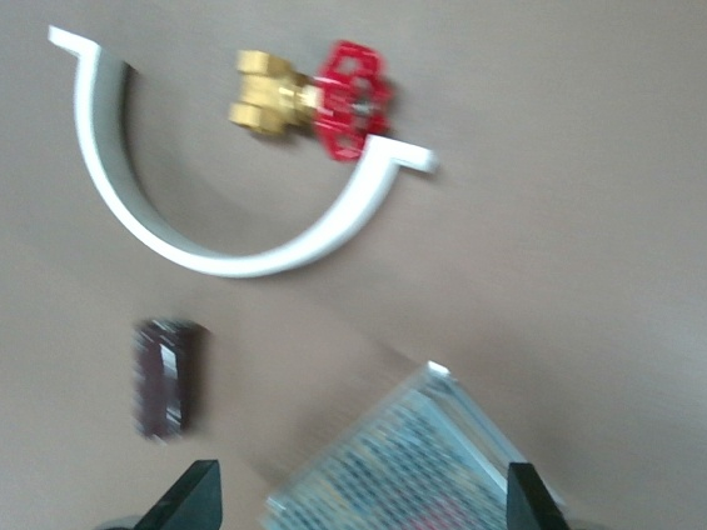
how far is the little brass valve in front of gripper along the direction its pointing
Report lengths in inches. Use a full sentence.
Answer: Moving straight along its axis, the tool tip reaches the level of the little brass valve after 2.1 inches.
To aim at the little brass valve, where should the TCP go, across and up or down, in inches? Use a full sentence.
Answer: Getting the TCP in line with the little brass valve takes 0.4 inches left and 5.7 inches up.
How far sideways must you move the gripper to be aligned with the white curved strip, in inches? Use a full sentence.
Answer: I need to move sideways to line up with the white curved strip, and the move is 5.5 inches left.
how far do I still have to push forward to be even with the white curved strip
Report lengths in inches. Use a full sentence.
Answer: The forward offset of the white curved strip from the gripper's fingertips along the gripper's axis is 3.7 inches.
